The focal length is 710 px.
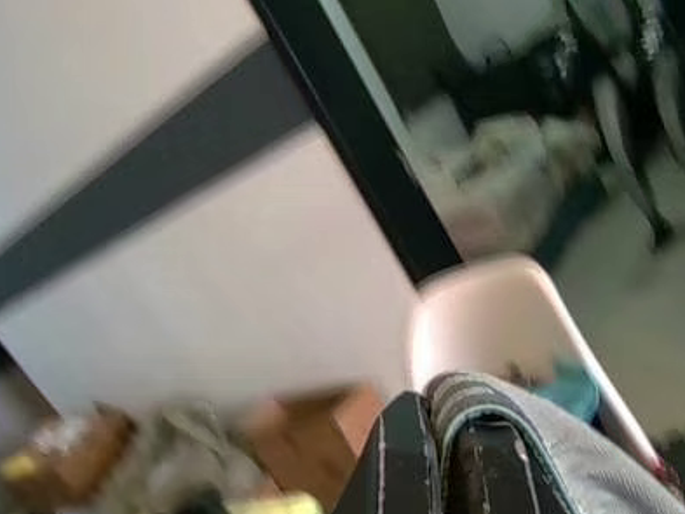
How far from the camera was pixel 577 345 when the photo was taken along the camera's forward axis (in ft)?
2.675

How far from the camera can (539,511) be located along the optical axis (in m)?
0.071

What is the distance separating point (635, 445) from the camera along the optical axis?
79.3 centimetres

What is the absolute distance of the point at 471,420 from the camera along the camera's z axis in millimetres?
86

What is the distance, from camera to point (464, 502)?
0.249 ft

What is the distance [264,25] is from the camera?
4.408 ft

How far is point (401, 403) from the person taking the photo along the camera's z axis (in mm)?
90
